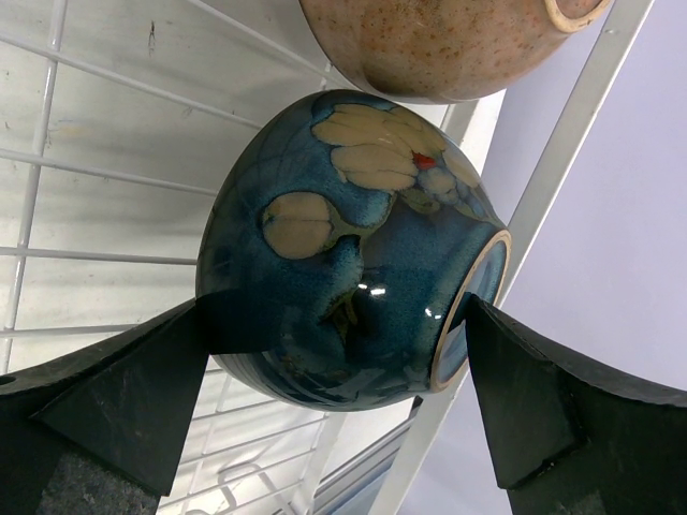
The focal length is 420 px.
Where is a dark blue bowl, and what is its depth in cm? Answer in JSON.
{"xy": [354, 230], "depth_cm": 10.9}
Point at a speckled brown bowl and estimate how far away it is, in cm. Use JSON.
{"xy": [409, 50], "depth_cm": 13.1}
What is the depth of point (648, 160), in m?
0.302
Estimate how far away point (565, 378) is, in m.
0.080
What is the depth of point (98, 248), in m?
0.171
